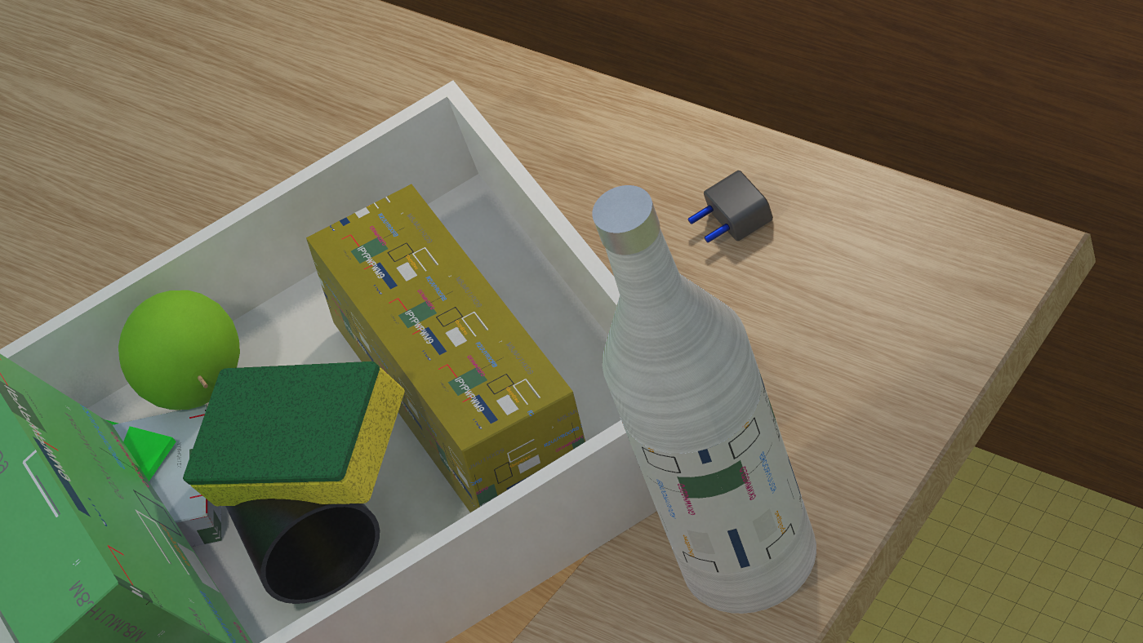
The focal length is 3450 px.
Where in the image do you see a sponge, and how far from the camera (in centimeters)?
[295,433], 189.9 centimeters

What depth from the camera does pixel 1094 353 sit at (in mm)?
2454

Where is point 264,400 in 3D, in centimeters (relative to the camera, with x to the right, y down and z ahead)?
(-17.1, 4.4, 192.6)

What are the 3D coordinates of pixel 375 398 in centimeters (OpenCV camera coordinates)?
(-10.8, 4.2, 189.3)

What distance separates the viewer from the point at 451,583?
1.887 m

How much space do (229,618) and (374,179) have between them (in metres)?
0.316

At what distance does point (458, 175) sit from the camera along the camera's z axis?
2119 mm

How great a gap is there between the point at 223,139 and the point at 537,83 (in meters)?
0.207

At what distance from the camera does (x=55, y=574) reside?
5.879 feet

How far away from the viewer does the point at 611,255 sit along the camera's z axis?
1.689 metres

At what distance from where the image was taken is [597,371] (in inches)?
78.96

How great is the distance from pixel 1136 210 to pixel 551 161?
1.375 feet

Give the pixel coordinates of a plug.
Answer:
(735, 207)

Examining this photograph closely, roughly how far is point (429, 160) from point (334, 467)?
0.293 m

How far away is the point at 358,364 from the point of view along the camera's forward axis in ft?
6.238

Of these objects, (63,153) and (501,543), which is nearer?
(501,543)

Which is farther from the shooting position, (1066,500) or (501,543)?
(1066,500)

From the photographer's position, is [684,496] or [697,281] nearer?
[684,496]

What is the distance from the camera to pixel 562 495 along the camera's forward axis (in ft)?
6.191
